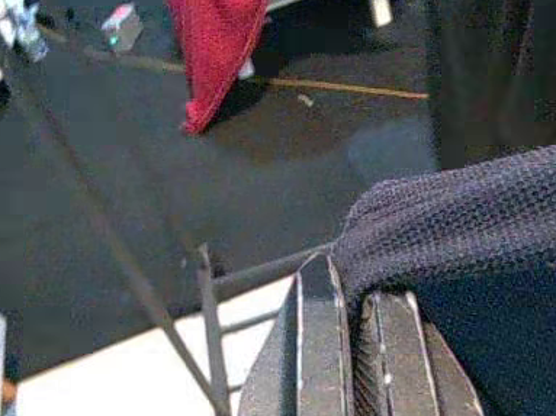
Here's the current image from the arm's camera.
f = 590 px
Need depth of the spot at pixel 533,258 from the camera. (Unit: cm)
7.3cm
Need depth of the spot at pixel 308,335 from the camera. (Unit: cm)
7.6cm
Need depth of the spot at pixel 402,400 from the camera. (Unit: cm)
6.8cm
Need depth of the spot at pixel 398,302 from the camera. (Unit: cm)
7.9cm
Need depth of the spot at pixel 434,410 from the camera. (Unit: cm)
6.8cm
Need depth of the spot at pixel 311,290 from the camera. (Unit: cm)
8.3cm
